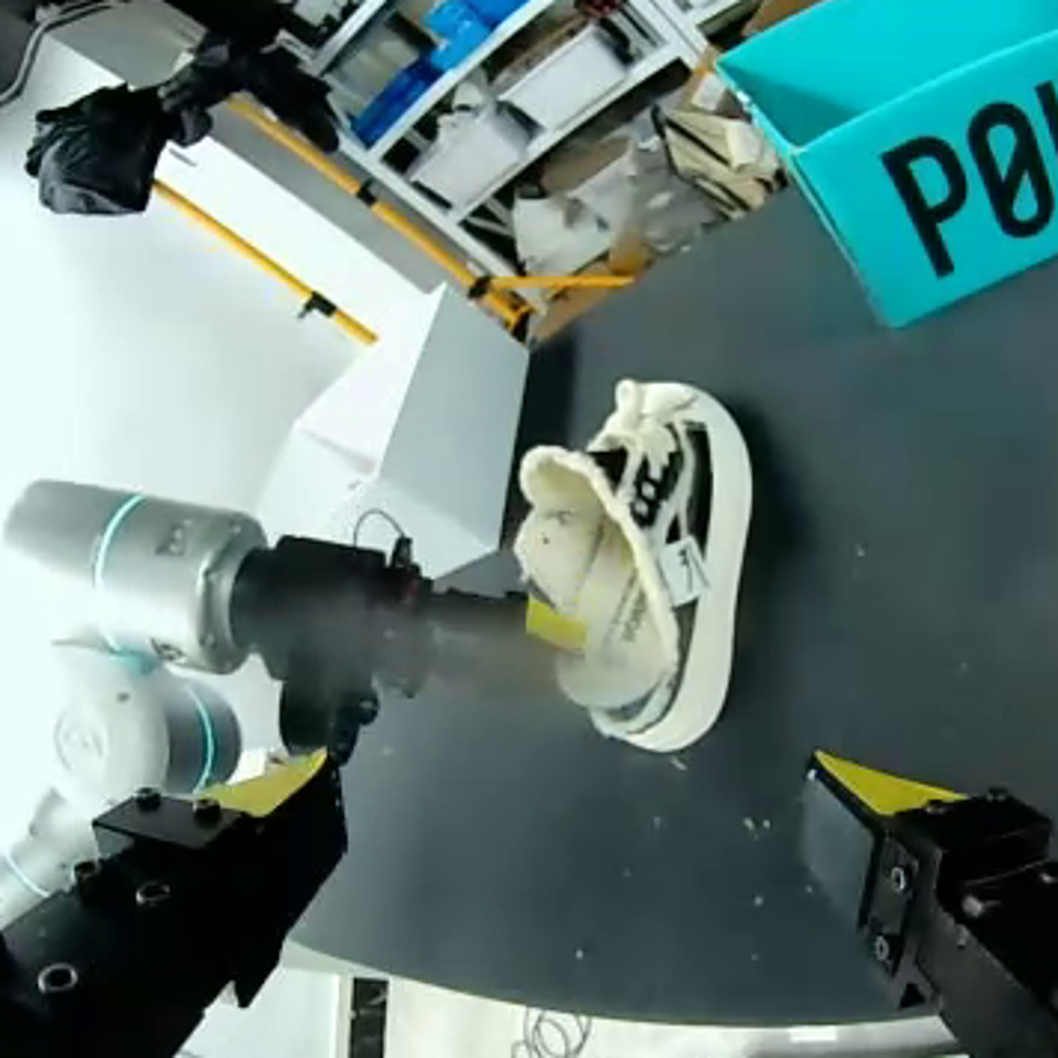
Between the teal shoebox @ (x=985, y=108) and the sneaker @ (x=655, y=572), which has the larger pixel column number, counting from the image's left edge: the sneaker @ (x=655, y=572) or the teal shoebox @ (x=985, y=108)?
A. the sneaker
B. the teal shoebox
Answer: B
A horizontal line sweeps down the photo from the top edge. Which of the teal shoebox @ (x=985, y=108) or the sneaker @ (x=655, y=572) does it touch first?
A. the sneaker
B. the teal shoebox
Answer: B
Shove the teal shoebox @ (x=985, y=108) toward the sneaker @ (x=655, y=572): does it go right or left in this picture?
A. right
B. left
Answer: B
